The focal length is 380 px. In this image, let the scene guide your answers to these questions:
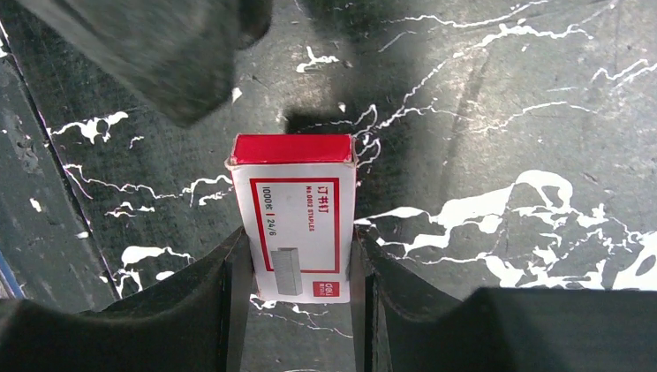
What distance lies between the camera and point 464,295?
0.164 metres

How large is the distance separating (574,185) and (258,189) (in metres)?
0.114

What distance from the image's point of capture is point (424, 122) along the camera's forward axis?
0.470 feet

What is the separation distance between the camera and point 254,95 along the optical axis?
151mm

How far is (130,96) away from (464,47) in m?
0.135

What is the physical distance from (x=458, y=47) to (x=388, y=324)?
0.347ft

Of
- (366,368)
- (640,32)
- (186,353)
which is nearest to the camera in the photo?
(186,353)

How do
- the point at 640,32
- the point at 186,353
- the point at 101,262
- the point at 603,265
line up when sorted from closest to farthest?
the point at 186,353
the point at 640,32
the point at 603,265
the point at 101,262

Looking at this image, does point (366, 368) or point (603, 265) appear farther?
point (603, 265)

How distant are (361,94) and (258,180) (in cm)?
5.5

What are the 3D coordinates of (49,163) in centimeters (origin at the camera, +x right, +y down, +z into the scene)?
(-13.6, -1.1, 18.2)

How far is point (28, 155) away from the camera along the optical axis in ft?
0.600

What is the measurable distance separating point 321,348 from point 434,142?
113mm

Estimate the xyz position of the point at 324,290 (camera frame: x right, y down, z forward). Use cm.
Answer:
(-0.2, 4.0, 14.7)

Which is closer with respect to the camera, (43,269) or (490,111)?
(490,111)

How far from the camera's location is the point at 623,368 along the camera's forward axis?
30mm

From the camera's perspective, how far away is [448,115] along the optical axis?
14.1 centimetres

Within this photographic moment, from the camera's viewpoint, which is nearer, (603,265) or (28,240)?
(603,265)

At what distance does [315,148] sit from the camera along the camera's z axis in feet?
0.372

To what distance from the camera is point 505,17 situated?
128mm

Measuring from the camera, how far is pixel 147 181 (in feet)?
0.568

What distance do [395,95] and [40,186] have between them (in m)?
0.179

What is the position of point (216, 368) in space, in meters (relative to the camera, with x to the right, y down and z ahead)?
(-0.025, 0.042, 0.086)
